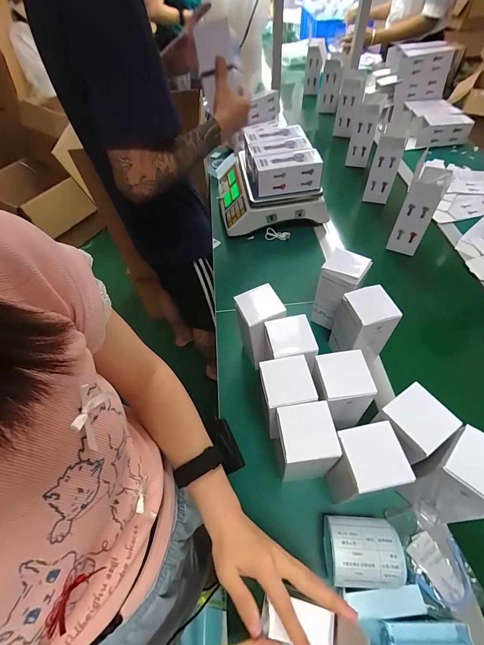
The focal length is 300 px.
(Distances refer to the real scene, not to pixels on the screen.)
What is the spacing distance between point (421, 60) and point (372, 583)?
1448mm

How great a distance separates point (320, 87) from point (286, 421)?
57.27 inches

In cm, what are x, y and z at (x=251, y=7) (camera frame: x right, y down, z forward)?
(3.3, -106.9, 102.4)

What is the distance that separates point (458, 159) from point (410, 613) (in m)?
1.269

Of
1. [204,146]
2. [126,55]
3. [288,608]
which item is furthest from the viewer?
[204,146]

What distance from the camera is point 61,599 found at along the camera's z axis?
192 mm

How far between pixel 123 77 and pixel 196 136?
0.456ft

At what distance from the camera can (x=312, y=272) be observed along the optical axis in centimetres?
75.5

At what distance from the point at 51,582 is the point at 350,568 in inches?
13.98

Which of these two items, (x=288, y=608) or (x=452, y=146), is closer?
(x=288, y=608)

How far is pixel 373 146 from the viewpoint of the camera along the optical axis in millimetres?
1000

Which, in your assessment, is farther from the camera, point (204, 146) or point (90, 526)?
point (204, 146)

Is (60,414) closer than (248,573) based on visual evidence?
Yes

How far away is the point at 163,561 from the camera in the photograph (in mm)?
343

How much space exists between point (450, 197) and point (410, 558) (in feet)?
3.066

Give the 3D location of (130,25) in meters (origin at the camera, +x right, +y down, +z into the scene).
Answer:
(-0.158, -0.419, 0.426)

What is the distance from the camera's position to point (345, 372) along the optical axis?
0.430 metres

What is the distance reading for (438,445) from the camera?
370 millimetres

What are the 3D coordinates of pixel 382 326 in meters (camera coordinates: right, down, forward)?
(0.234, 0.007, 0.502)

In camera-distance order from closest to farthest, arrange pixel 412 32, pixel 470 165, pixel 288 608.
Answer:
pixel 288 608 → pixel 470 165 → pixel 412 32

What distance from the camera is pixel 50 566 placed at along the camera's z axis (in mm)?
187

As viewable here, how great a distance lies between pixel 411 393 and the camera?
1.341 feet

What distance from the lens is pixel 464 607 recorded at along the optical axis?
1.294 ft
